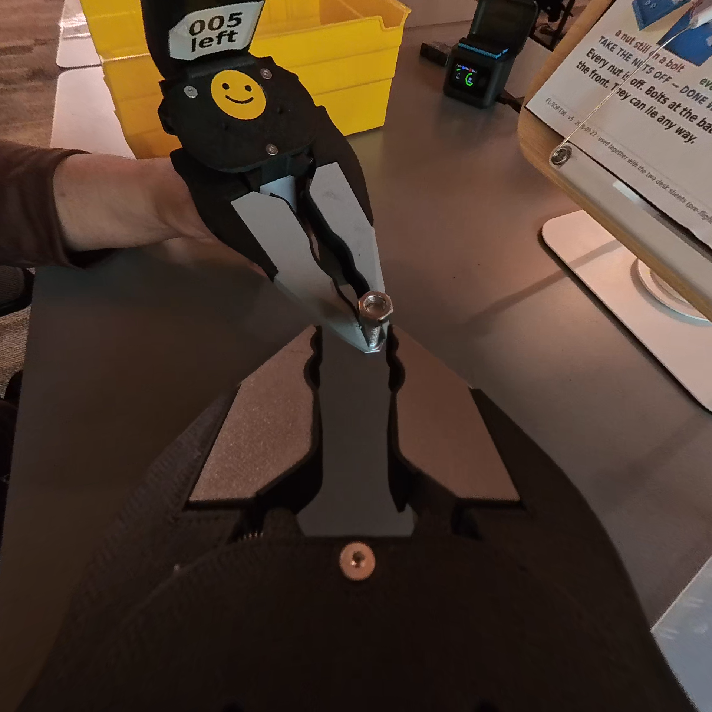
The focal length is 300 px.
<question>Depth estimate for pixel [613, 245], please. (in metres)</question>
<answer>Depth: 0.291 m.</answer>
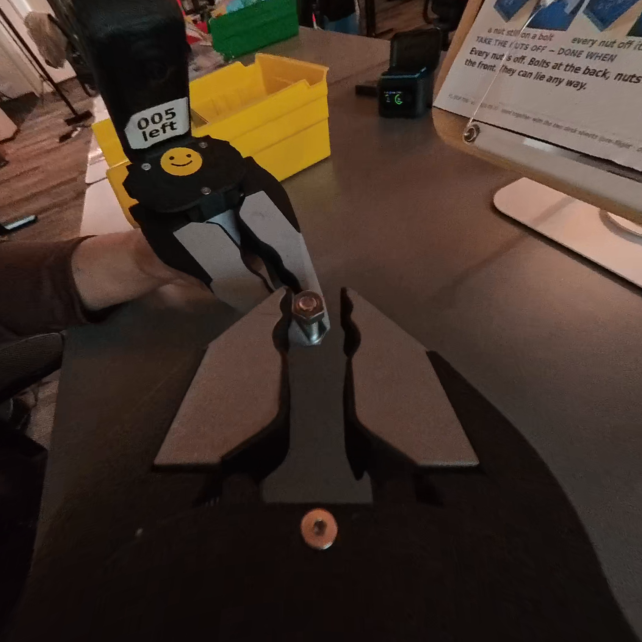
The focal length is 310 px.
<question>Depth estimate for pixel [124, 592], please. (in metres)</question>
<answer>Depth: 0.043 m.</answer>
